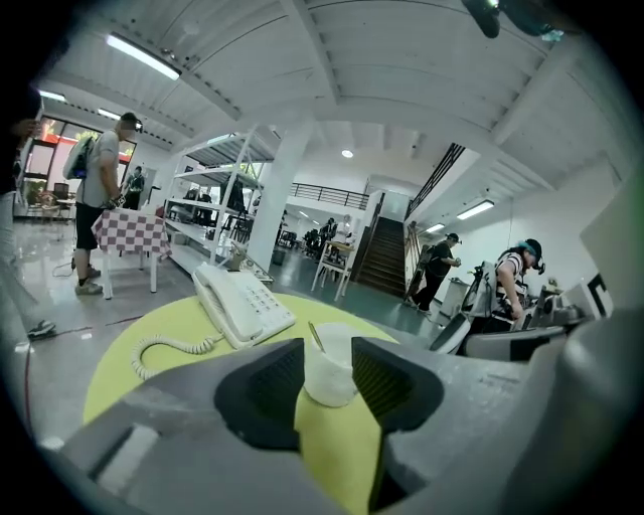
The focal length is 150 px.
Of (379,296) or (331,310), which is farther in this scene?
(379,296)

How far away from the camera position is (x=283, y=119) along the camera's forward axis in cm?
170.7

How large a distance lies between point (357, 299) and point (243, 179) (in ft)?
7.25

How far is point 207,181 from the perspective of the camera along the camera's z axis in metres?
1.85

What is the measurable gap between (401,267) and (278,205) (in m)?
3.44

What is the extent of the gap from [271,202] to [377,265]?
308.4cm

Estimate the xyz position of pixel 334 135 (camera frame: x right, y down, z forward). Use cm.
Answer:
(39.9, -467.7, 485.9)

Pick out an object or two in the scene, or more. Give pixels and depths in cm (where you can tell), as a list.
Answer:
- spoon handle (315, 335)
- cup (329, 374): 13.7 cm

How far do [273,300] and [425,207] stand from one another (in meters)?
4.30

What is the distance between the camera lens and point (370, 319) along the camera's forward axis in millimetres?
1601

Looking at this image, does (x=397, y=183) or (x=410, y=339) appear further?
(x=397, y=183)

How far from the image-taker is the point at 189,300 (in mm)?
260

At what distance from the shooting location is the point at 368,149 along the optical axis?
5.26 m

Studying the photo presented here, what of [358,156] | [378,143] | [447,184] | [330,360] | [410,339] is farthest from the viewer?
[358,156]

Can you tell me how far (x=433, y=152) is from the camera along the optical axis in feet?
13.06

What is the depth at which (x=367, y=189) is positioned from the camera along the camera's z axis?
5.61 meters

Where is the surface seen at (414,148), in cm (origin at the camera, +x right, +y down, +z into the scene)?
(318.6, -388.5, 422.5)

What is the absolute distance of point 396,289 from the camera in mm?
3387
